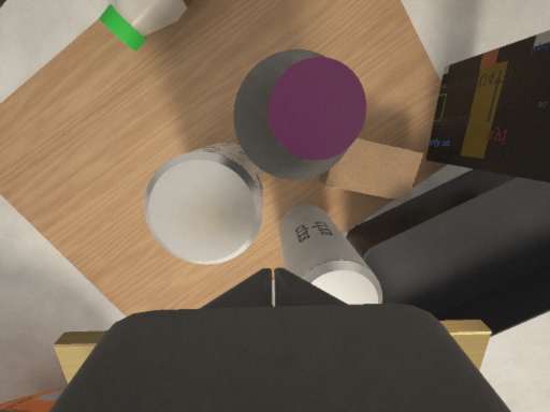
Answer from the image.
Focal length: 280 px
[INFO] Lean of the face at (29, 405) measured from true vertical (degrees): 32
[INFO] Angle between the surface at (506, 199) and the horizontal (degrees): 0
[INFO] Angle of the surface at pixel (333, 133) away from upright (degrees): 90
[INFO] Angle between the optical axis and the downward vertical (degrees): 15
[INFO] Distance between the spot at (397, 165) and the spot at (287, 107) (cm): 19.5
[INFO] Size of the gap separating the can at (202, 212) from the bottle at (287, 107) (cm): 0.6
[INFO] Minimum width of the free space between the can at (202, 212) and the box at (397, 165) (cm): 5.6
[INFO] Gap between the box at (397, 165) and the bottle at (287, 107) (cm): 1.8
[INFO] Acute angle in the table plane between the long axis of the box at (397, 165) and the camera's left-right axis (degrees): 12
